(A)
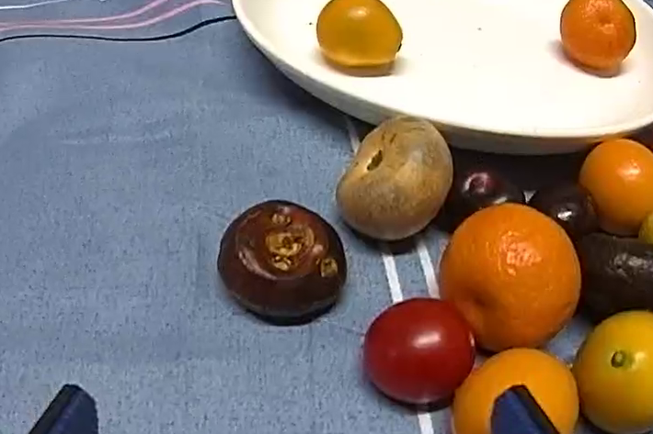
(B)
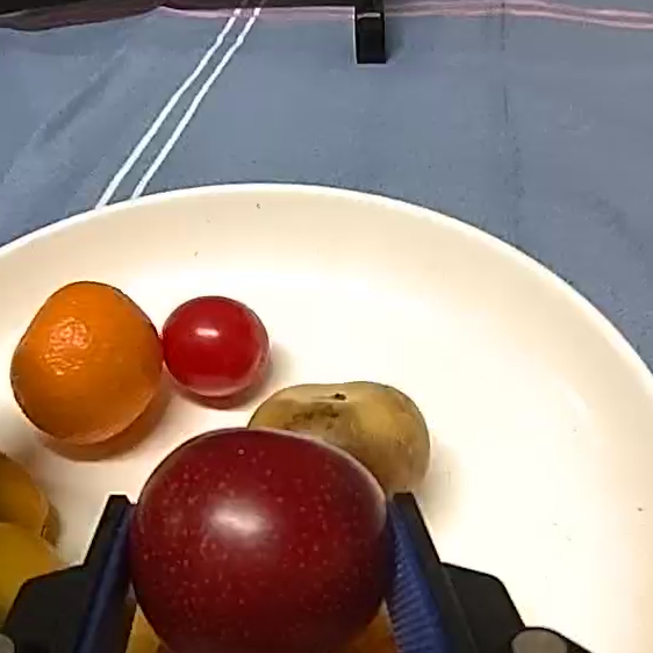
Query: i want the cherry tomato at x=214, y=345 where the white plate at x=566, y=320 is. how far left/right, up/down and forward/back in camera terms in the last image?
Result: Right by 9.8 cm, up by 0.7 cm, back by 1.4 cm
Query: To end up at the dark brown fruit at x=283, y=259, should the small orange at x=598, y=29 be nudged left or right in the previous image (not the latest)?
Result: Left
